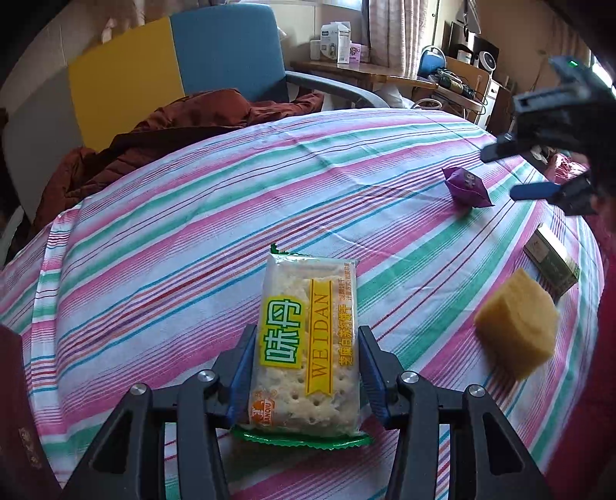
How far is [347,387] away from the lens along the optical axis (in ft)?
0.299

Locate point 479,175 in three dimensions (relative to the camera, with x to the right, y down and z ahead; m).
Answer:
(0.242, -0.132, 0.245)

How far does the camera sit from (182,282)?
5.56 inches

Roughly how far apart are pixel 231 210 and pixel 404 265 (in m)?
0.139

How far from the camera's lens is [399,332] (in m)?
0.125

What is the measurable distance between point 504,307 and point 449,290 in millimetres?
45

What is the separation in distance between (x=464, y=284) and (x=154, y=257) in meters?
0.231

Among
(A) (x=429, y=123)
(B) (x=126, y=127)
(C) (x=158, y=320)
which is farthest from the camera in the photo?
(B) (x=126, y=127)

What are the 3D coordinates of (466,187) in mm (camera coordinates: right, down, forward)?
(156, -80, 181)

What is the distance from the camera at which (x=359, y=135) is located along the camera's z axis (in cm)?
27.3

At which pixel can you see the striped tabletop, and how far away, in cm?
(173,238), 16.4 cm

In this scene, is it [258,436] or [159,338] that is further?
[159,338]

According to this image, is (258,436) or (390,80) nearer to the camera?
(258,436)

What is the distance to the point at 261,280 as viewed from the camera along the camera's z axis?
0.145m

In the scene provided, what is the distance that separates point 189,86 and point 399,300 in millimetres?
825

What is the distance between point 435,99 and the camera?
1104mm

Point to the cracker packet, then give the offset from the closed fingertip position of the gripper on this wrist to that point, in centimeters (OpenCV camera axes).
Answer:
[308, 345], offset (0.1, -0.1, -3.1)

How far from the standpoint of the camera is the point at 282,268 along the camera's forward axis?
123mm

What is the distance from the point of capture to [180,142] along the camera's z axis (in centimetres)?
30.0

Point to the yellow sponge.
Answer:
(518, 324)
